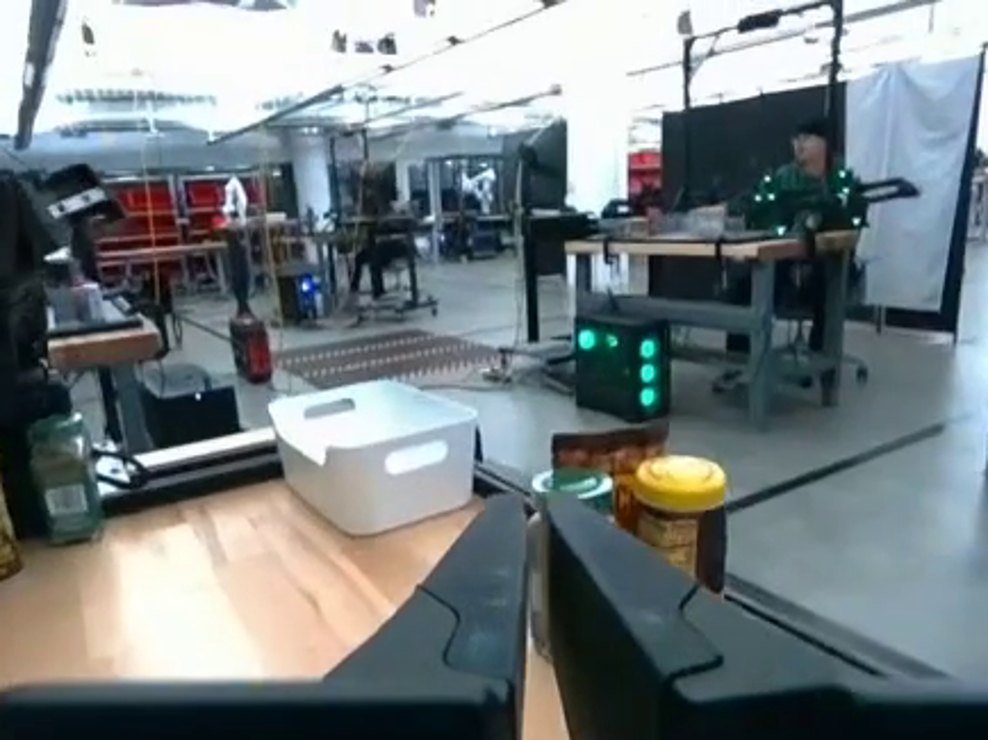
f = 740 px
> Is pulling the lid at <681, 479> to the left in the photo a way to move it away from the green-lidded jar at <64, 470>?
no
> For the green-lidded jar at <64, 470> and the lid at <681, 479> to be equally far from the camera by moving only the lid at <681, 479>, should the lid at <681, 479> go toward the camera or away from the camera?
away from the camera
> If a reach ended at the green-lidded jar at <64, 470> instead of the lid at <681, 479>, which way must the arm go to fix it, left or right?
right
